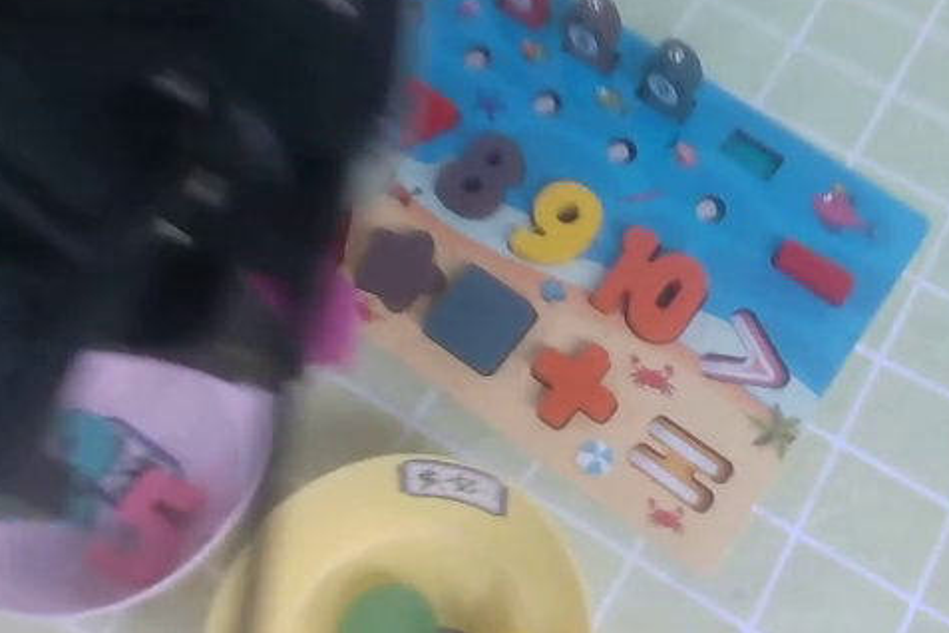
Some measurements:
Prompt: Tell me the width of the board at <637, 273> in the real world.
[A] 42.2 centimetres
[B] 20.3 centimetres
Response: [B]

